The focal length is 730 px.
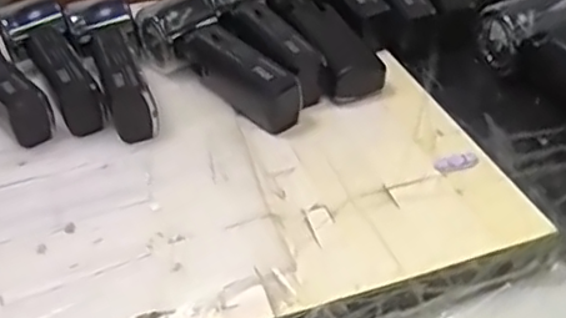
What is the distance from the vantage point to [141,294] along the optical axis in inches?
16.51

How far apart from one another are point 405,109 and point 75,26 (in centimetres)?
27.6

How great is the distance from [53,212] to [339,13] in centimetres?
29.7

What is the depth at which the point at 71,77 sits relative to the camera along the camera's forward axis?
53.3 centimetres

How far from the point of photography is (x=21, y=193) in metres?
0.497

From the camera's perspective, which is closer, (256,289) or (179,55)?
(256,289)

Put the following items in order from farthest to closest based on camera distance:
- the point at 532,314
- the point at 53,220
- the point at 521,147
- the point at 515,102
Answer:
1. the point at 515,102
2. the point at 521,147
3. the point at 53,220
4. the point at 532,314

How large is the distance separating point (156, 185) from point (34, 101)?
0.382 ft

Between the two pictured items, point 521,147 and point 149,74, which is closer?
point 521,147

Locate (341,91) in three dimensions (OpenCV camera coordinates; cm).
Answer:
(4.5, -5.2, 56.9)

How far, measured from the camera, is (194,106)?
0.580m

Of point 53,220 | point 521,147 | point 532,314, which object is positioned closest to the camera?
point 532,314

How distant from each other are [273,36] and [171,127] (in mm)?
108

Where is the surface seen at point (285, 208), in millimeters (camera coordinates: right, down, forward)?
(2, 33, 480)

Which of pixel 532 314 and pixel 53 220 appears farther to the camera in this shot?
pixel 53 220

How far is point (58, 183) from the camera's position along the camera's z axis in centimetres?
50.7

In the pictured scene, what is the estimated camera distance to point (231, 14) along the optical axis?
2.003ft

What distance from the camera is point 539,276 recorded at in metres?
0.431

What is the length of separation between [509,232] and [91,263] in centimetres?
25.5

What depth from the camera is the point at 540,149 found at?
522mm

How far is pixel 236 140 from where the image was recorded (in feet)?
1.773

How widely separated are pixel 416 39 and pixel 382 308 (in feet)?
0.948

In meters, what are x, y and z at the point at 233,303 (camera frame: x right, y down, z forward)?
(-0.029, 0.083, 0.420)
